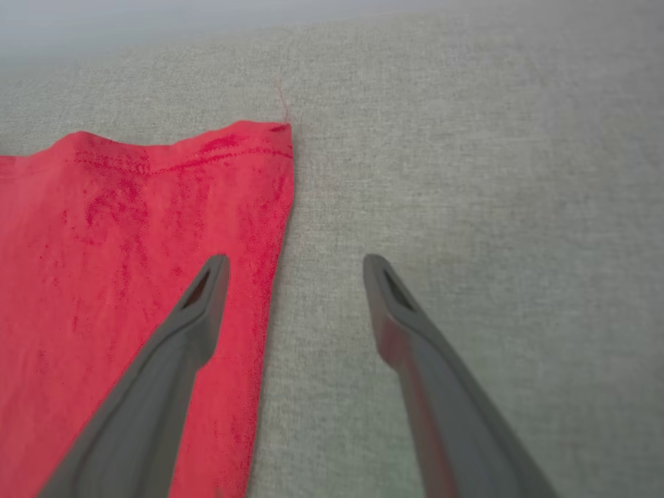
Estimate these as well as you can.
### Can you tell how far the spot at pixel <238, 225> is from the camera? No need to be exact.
Approximately 6 in

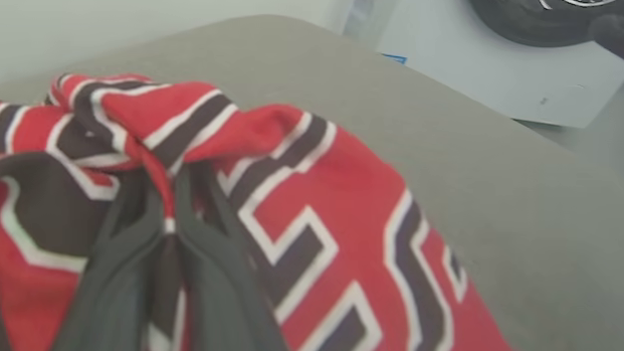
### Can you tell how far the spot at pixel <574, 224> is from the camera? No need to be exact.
Approximately 18 in

